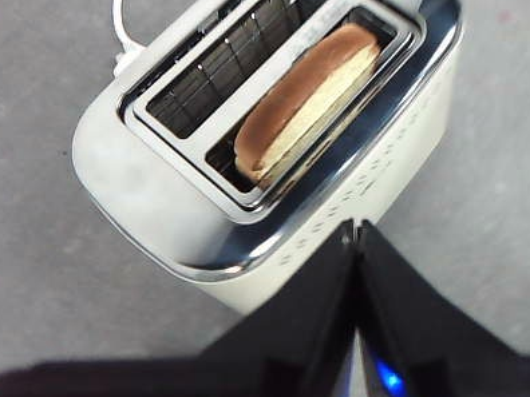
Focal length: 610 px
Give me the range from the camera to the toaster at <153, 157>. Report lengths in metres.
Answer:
0.353 m.
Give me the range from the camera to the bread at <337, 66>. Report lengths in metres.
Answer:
0.360 m.
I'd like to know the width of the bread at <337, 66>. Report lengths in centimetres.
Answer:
3.8 cm.
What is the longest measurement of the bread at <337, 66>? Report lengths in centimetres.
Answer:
11.5 cm.
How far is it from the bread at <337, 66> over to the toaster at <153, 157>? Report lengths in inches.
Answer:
4.7 in.
